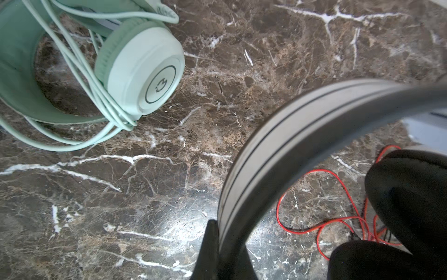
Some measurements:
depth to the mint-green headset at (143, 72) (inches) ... 6
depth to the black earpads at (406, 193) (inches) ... 4
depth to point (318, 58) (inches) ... 11
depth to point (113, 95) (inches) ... 6
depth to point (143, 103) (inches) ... 7
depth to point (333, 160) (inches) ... 12
